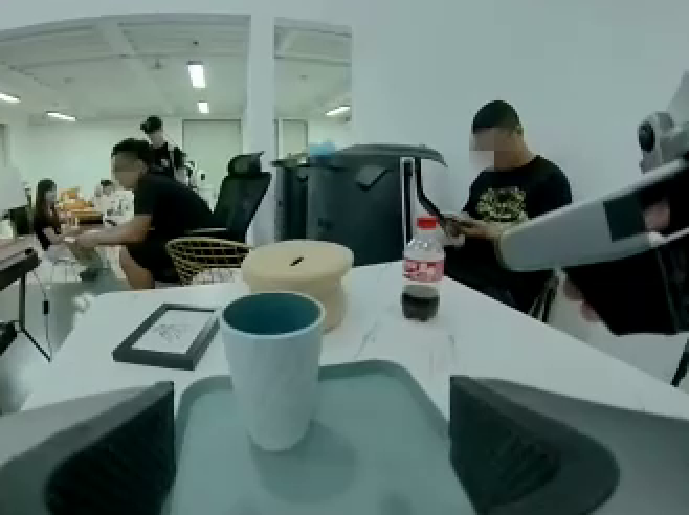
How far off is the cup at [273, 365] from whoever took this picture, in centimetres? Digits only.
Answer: 20.5
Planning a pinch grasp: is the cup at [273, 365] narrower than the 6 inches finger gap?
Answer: Yes
